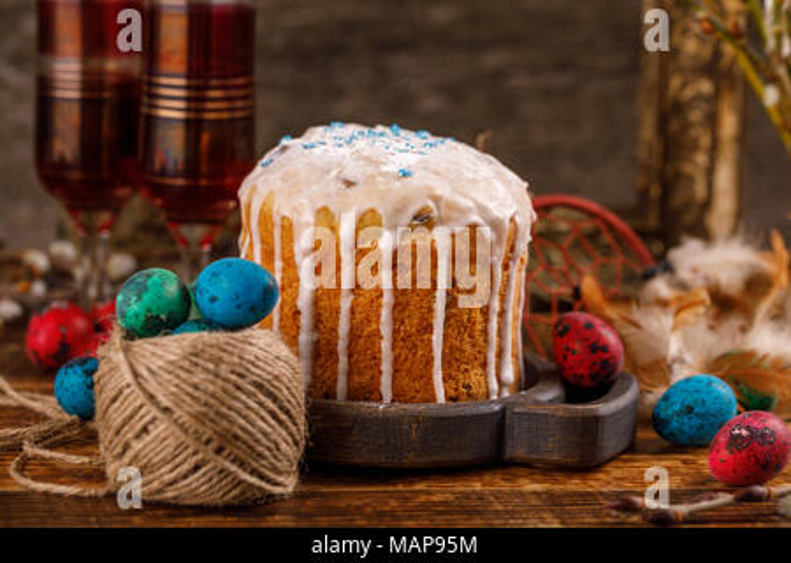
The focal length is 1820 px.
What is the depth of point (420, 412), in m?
0.69
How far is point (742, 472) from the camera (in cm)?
68.3
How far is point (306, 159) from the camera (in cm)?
71.2
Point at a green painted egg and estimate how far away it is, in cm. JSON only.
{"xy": [153, 303], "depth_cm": 66.2}
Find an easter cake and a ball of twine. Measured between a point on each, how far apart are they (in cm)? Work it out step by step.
Easter cake: at (401, 257), depth ≈ 69.2 cm
Ball of twine: at (203, 416), depth ≈ 64.0 cm
Gap across the image ≈ 9.0 cm
Depth gap = 69.2 − 64.0 = 5.2 cm
Total distance = √(gap across the image² + depth gap²) = √(9.0² + 5.2²) = 10.4 cm
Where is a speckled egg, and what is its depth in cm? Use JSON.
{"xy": [695, 410], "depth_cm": 73.3}
